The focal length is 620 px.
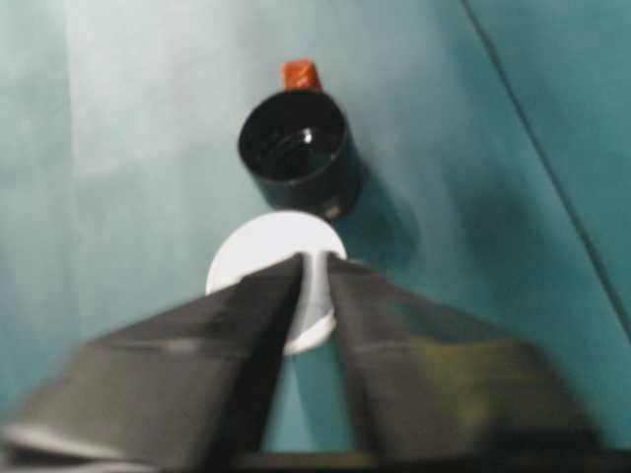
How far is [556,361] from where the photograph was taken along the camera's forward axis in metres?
0.353

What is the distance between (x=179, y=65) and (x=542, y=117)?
298 mm

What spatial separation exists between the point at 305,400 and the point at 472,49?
0.285 m

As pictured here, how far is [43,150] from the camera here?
51.4cm

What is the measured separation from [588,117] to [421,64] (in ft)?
0.418

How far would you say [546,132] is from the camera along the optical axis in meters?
0.417

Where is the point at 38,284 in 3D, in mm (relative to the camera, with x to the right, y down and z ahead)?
(-215, 14, 456)

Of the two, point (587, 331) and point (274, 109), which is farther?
point (274, 109)

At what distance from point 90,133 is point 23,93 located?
98 millimetres

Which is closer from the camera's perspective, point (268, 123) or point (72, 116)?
point (268, 123)

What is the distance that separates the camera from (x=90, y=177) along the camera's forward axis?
0.489m

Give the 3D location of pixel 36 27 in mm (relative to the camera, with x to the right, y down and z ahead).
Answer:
(-279, -229, 585)

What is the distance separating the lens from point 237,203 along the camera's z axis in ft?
1.470

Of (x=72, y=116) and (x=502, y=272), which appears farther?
(x=72, y=116)

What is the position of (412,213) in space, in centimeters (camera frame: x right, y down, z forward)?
(5.6, -3.5, 41.3)

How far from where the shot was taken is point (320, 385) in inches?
14.87

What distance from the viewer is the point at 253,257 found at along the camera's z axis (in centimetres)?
36.8

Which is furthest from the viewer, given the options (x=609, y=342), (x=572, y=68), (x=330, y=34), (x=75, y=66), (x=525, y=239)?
(x=75, y=66)

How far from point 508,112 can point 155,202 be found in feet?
0.870

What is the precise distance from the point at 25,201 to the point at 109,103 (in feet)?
0.352

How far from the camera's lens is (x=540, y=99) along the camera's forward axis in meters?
0.429

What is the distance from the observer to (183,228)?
1.473ft

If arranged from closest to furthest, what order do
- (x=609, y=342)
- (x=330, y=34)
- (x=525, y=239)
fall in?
(x=609, y=342) < (x=525, y=239) < (x=330, y=34)
